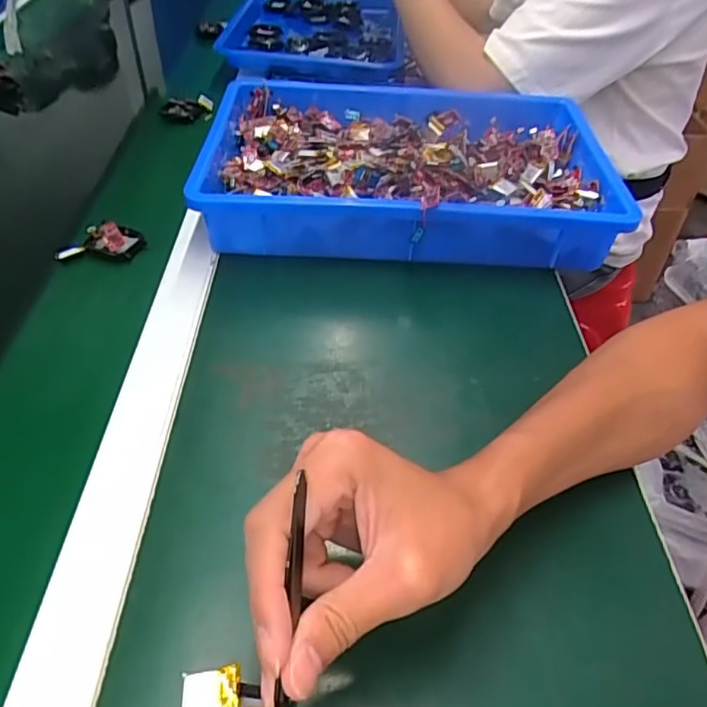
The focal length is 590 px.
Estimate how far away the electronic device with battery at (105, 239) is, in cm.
52.1
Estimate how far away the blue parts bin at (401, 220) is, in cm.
58.5
